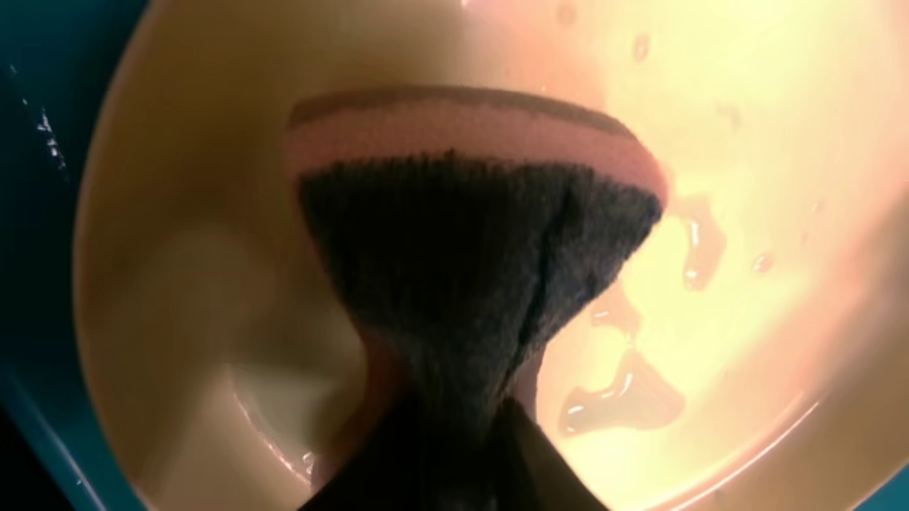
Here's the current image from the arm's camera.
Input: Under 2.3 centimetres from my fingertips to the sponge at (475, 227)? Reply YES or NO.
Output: NO
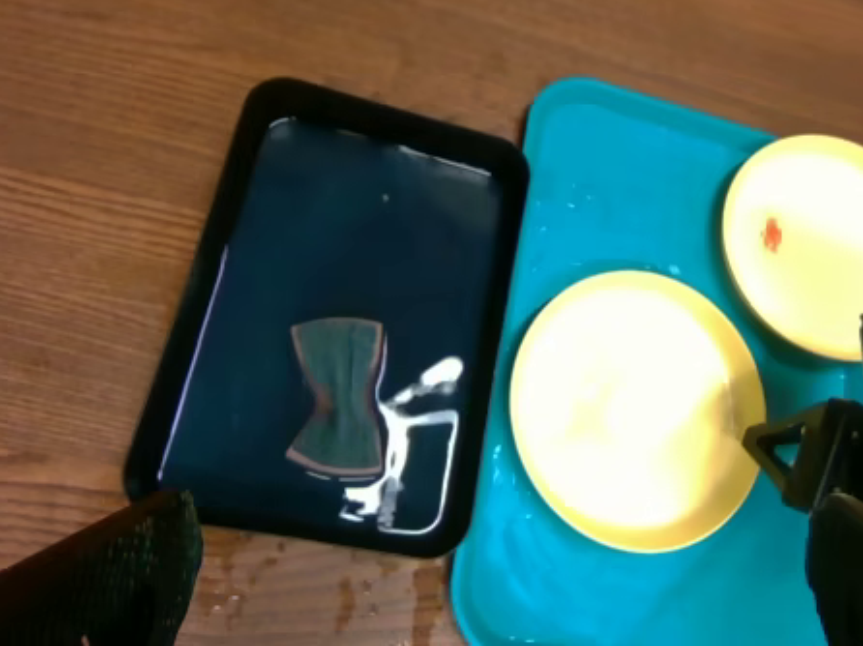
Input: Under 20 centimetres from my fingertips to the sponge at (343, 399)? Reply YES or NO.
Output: NO
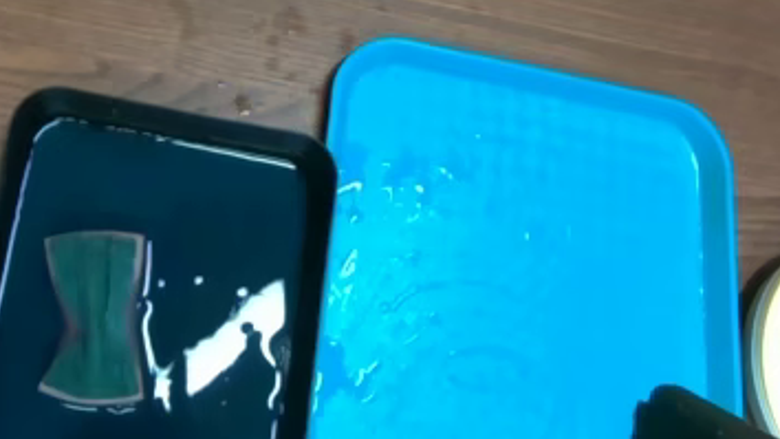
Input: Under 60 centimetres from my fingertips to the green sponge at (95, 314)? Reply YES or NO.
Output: YES
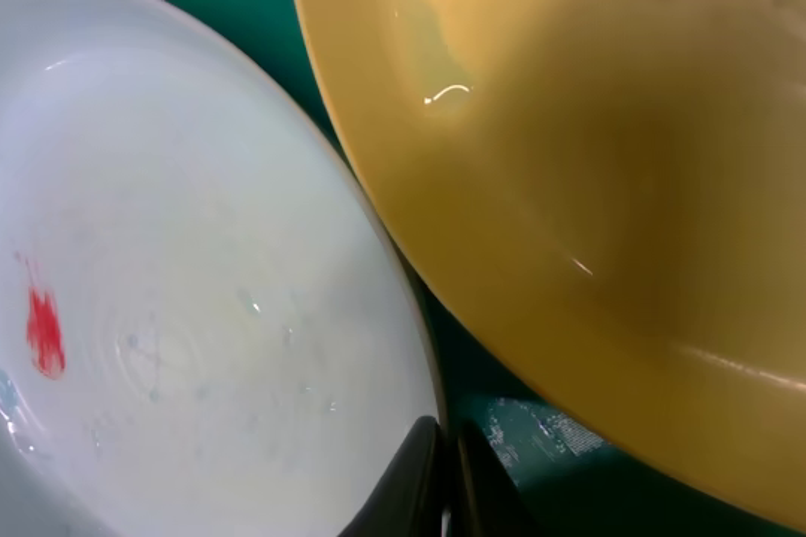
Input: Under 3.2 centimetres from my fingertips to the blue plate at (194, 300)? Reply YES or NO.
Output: NO
